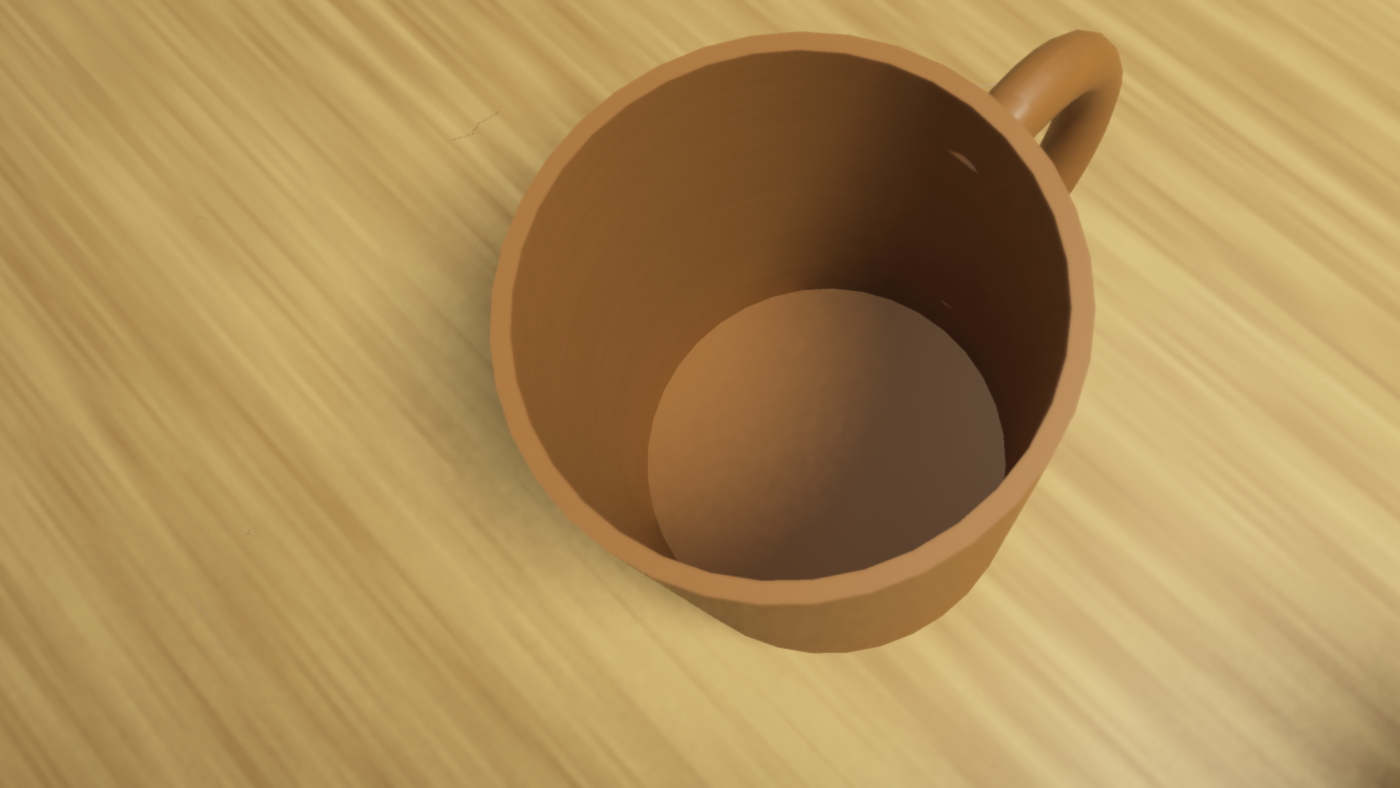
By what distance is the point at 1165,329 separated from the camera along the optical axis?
25.9cm

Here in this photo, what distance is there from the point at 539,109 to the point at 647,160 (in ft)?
0.37

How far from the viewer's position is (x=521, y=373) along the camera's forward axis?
0.562 feet

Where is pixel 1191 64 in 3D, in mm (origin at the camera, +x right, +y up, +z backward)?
(111, 75, -274)

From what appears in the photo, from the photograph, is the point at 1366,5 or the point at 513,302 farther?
the point at 1366,5

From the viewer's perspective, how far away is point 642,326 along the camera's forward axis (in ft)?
0.78

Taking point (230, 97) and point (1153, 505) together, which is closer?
point (1153, 505)

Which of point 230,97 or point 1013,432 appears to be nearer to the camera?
point 1013,432

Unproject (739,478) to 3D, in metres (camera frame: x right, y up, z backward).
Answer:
(0.009, -0.018, -0.260)

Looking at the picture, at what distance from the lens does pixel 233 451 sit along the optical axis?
0.28 m

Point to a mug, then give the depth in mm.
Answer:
[807,323], 267 mm

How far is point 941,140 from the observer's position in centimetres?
18.4

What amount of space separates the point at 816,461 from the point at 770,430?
1.2cm

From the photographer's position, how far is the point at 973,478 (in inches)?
9.95

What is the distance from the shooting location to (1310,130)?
0.27 m

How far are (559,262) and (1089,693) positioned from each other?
0.456 ft

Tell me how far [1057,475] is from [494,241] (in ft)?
0.46

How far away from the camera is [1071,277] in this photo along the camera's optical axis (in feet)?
0.52
